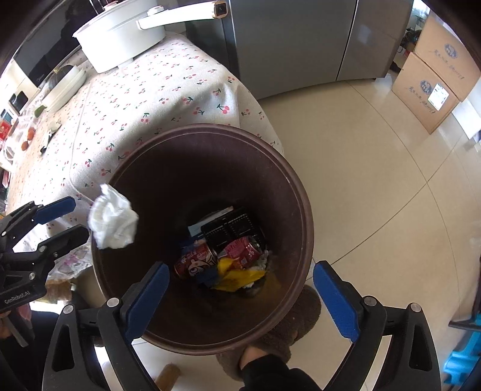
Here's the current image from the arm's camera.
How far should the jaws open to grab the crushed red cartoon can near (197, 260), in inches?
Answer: 1.9
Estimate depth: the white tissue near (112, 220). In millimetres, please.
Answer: 166
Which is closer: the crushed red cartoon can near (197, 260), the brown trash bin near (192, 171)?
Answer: brown trash bin
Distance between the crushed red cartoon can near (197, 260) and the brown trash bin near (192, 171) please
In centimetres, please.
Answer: 17.0
